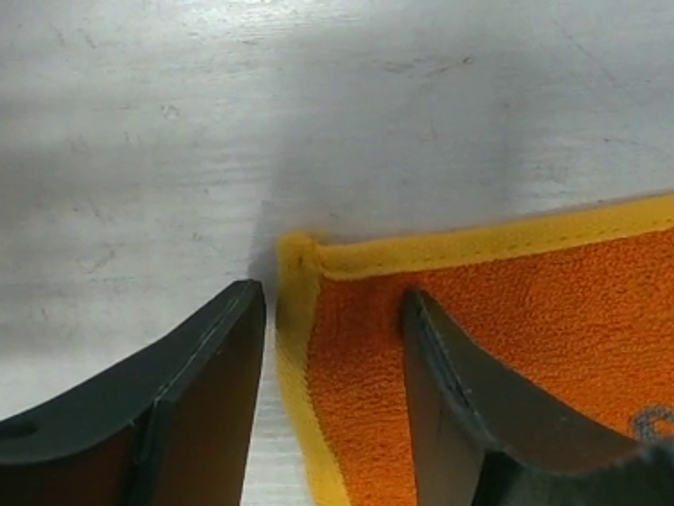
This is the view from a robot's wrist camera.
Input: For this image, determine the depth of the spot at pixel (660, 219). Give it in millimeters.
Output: About 136 millimeters.
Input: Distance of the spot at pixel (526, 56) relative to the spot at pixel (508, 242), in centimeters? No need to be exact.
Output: About 4 centimeters.
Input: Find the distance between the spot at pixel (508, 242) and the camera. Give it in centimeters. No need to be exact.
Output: About 14 centimeters.
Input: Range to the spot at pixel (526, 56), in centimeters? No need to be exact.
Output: About 13 centimeters.
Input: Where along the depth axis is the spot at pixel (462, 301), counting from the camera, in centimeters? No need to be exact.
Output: About 15 centimeters.
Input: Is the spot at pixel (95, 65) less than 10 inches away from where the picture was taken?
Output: Yep.
